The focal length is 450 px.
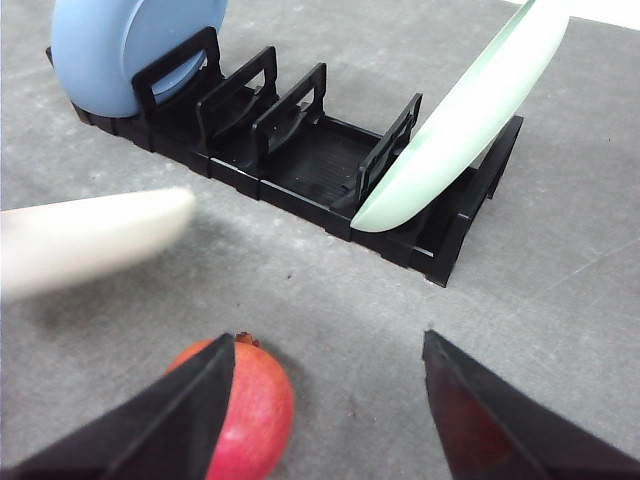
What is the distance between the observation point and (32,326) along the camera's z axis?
0.321m

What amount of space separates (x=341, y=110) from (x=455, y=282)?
0.755 feet

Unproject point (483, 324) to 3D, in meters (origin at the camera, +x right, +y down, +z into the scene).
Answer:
(0.110, 0.061, 0.321)

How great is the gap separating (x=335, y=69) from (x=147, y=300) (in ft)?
1.109

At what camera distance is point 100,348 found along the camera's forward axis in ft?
1.017

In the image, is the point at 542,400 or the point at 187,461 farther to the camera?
the point at 542,400

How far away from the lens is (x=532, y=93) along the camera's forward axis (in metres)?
0.490

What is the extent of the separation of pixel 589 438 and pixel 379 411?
223 millimetres

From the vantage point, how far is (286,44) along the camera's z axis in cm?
55.8

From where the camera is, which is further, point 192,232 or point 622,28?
point 622,28

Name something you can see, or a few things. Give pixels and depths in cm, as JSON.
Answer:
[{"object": "blue plate", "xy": [120, 49], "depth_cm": 34.4}, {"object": "pomegranate", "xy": [249, 410], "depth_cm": 22.1}, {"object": "black dish rack", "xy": [300, 149], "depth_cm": 43.1}]

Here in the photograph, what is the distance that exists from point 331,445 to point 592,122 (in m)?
0.403

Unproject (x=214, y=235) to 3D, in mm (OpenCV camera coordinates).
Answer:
(-94, -3, 372)

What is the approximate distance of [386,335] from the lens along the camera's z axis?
317 millimetres

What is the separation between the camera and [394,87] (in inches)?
19.75

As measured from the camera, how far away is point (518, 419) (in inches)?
3.18

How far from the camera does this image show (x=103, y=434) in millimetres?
76

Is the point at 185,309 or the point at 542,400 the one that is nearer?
the point at 542,400
